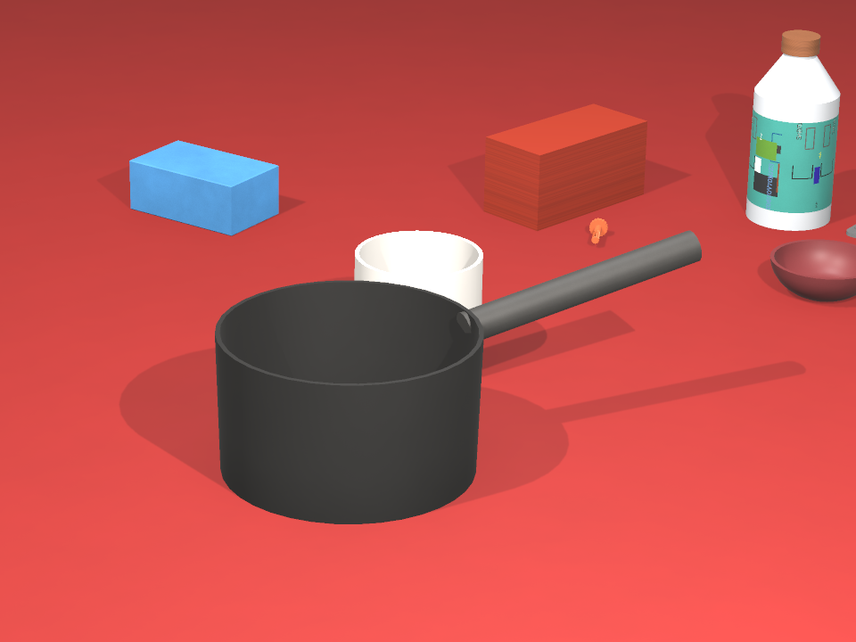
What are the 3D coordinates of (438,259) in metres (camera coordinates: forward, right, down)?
(1.936, 0.007, -0.044)

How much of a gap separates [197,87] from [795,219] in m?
0.605

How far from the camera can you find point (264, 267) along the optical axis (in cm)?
207.5

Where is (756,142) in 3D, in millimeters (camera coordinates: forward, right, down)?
(2162, 260, -142)

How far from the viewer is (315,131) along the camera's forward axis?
7.782ft

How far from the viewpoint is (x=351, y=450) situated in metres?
1.663

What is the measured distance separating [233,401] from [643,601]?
0.944ft

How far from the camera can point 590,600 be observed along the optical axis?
62.98 inches

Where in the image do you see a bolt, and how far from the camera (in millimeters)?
[597, 229], 2136 millimeters

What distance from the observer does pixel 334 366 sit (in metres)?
1.819

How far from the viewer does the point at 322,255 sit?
2101mm

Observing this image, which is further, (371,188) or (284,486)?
(371,188)

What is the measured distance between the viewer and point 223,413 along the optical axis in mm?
1713

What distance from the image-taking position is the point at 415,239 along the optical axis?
1932 millimetres

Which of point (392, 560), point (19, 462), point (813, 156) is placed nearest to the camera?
point (392, 560)

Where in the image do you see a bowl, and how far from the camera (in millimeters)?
(817,268), 2072 millimeters

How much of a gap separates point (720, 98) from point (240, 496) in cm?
91.1

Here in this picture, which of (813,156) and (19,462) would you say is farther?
(813,156)

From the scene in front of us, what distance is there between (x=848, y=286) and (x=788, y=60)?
22.5 cm
